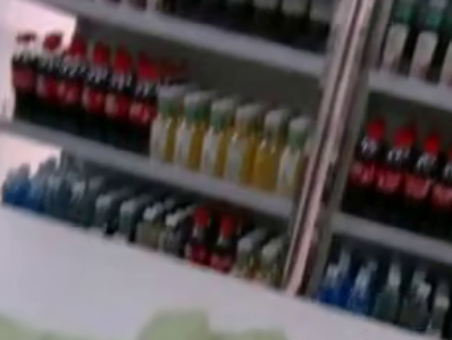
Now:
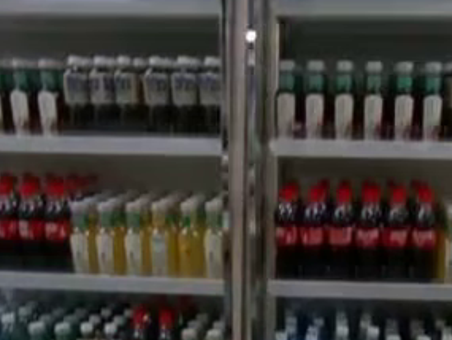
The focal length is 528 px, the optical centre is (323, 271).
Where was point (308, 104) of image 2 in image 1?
[419, 41]
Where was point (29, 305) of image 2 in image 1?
[99, 179]
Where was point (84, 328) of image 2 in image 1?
[147, 214]
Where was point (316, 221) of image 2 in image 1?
[396, 166]
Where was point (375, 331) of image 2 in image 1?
[426, 289]
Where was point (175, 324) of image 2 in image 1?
[233, 232]
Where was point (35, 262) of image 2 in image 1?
[113, 140]
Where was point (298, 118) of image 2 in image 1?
[406, 54]
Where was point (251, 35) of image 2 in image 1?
out of view
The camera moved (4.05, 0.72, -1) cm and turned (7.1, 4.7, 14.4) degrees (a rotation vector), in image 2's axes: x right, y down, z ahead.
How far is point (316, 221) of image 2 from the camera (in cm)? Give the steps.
In image 1: (396, 166)
Lens distortion: small
Corrected for the turn = (396, 166) rotated by (-7.1, -4.7, -14.4) degrees = (332, 223)
Disparity in x = 332 - 316 = 16 px
Pixels from centre = 332 - 323 = 9 px
Depth = (focal length × move right - pixels from centre × move ahead) / disparity = (528 × 4.05 - 9 × (-1)) / 16 = (2138.4 - (-9)) / 16 = 2147.4 / 16 = 134.2 cm
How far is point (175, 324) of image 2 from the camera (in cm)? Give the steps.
In image 1: (233, 232)
Lens distortion: small
Corrected for the turn = (233, 232) rotated by (-7.1, -4.7, -14.4) degrees = (189, 326)
Disparity in x = 189 - 175 = 14 px
Pixels from centre = 189 - 323 = -134 px
Depth = (focal length × move right - pixels from centre × move ahead) / disparity = (528 × 4.05 - (-134) × (-1)) / 14 = (2138.4 - 134) / 14 = 2004.4 / 14 = 143.2 cm
